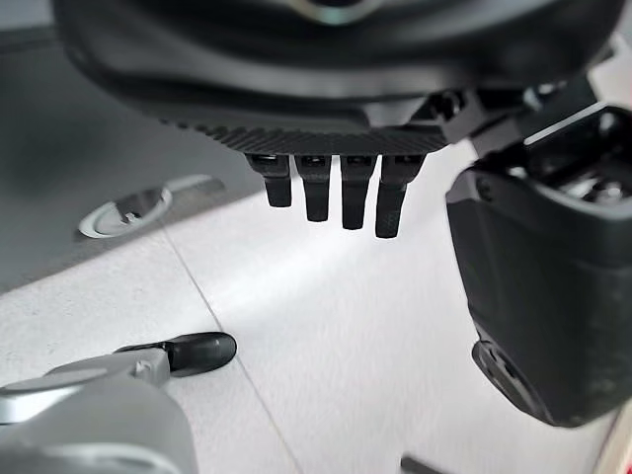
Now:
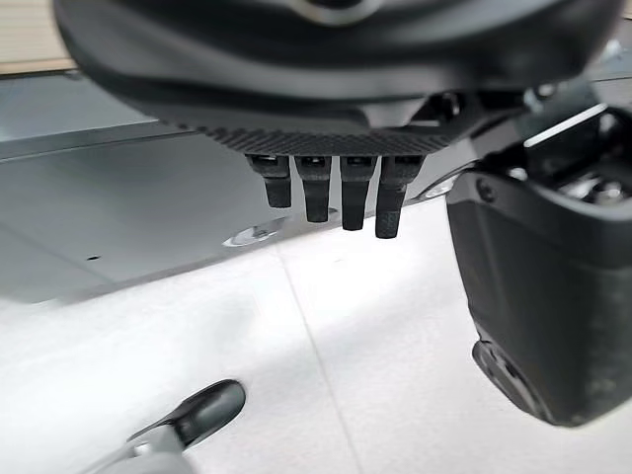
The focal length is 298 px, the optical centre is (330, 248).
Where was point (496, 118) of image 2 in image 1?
on the gripper
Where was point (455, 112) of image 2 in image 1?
on the gripper
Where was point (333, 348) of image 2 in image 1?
[243, 328]
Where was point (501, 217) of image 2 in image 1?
on the gripper
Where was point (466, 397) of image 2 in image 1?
[389, 352]
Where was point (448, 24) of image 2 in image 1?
on the gripper
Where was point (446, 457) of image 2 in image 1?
[375, 413]
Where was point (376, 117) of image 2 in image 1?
on the gripper
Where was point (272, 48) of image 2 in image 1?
on the gripper
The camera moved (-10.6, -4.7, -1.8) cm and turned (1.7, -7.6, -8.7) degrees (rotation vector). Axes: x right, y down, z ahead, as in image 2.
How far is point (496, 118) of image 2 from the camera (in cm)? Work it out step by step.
In image 1: it moves with the camera, so can't triangulate
Estimated depth: about 6.5 cm
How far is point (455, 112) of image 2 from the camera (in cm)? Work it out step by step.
In image 1: it moves with the camera, so can't triangulate
Estimated depth: about 6.5 cm
